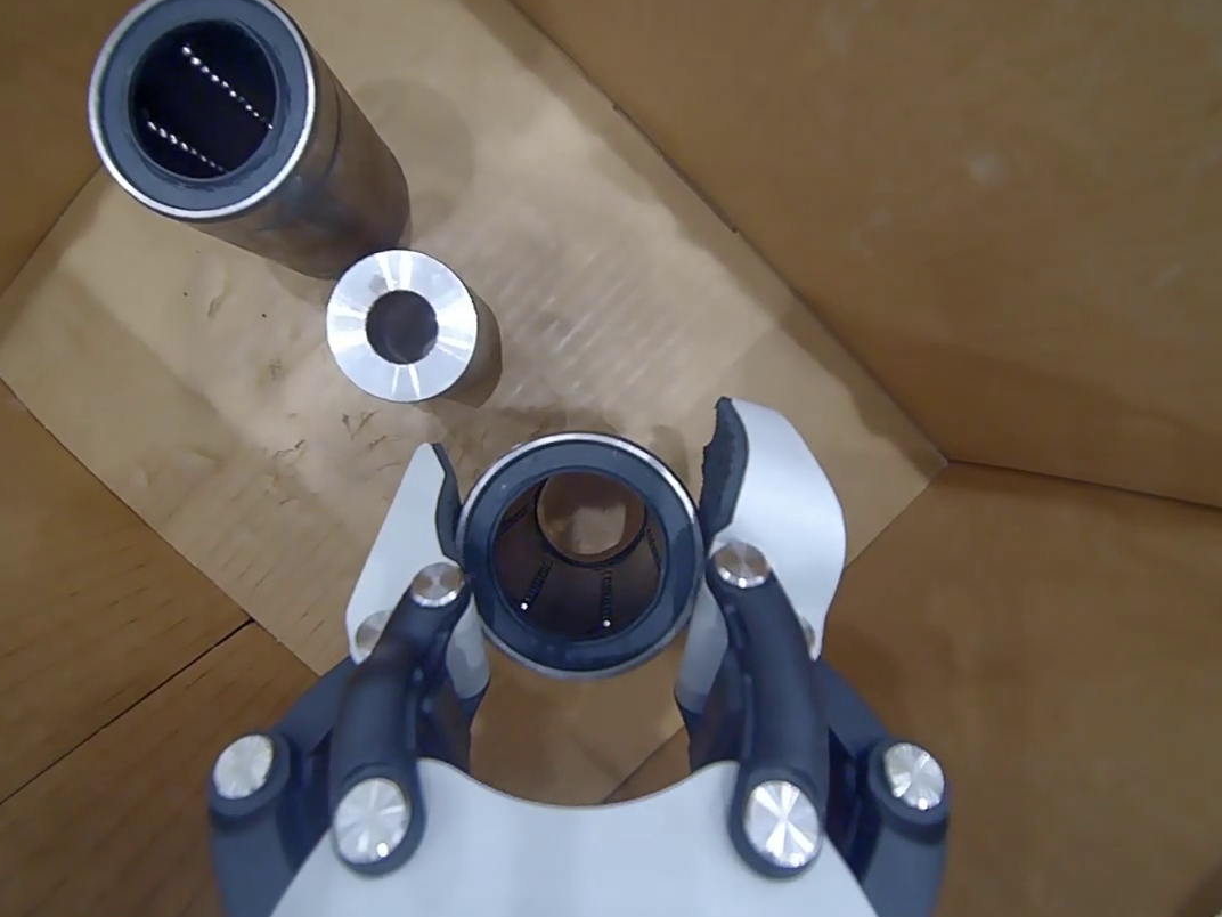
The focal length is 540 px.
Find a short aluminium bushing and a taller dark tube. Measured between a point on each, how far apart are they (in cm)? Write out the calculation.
Short aluminium bushing: at (404, 324), depth ≈ 14.0 cm
Taller dark tube: at (202, 111), depth ≈ 12.7 cm
Difference in the image plane ≈ 6.9 cm
Depth difference = 14.0 - 12.7 = 1.3 cm
Straight-line distance = √(difference in the image plane² + depth difference²) = √(6.9² + 1.3²) = 7.0 cm
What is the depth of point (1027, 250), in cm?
9.5
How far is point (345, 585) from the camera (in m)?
0.19
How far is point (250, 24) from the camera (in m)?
0.11
